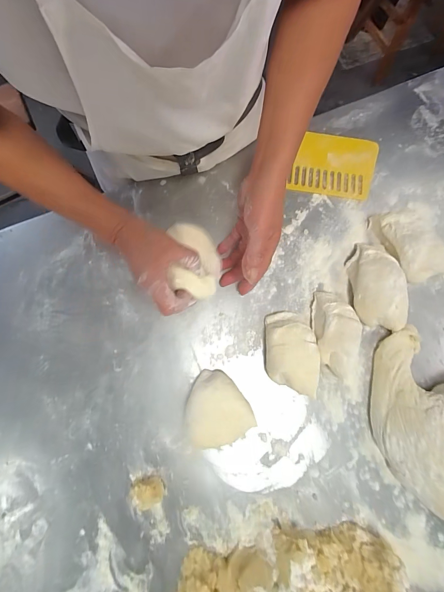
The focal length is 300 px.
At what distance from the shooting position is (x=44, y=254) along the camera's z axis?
464 millimetres

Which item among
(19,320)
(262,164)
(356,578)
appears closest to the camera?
(262,164)

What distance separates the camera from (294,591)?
1.236 feet

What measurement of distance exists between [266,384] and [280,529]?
0.156m

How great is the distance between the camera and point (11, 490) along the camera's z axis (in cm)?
41.8

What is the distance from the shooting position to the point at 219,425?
41.5 cm

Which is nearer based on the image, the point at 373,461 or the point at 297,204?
the point at 373,461

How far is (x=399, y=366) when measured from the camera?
436 mm

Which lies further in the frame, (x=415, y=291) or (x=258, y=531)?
(x=415, y=291)

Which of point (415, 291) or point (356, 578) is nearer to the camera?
point (356, 578)

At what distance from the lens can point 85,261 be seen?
464 mm

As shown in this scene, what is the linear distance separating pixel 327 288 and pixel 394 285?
0.086 meters

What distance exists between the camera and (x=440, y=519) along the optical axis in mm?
427

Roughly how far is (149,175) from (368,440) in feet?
1.581

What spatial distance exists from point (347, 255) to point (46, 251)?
0.477 meters

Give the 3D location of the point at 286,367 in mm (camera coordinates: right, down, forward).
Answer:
(81, 85, 417)

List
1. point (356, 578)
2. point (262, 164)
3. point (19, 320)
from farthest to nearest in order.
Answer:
point (19, 320)
point (356, 578)
point (262, 164)

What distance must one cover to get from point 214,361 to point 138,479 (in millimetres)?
172

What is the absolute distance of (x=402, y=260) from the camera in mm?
447

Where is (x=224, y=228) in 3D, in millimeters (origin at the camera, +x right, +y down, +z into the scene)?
(2, -116, 485)

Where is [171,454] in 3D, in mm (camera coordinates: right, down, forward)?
(-68, 198, 433)

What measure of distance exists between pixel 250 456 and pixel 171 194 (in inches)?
15.62

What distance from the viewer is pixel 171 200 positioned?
48.4 centimetres
